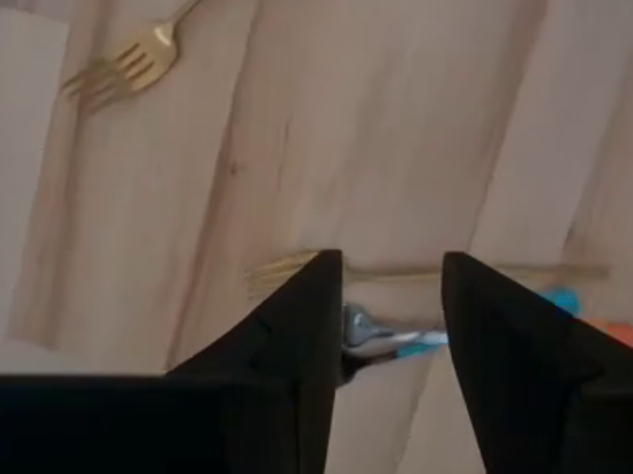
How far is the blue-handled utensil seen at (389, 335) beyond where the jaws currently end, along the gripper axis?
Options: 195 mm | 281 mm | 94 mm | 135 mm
135 mm
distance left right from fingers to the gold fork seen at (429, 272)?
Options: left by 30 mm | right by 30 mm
right by 30 mm
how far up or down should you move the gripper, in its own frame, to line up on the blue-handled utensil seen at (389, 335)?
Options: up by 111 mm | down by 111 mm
down by 111 mm
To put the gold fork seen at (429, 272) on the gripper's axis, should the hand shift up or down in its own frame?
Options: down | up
down
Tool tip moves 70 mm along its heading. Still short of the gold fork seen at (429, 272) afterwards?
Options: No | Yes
Yes
